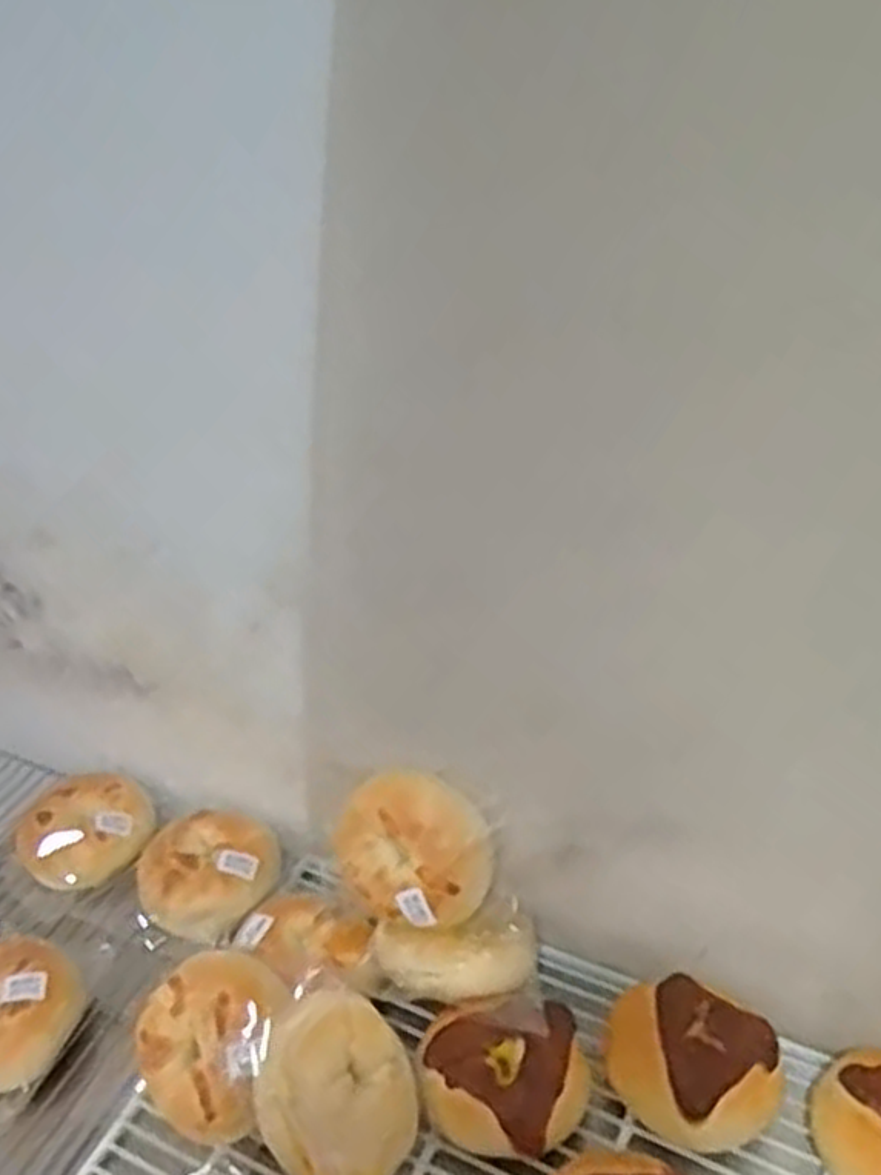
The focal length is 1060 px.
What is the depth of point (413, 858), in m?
0.745
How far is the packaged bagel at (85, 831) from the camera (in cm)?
90.6
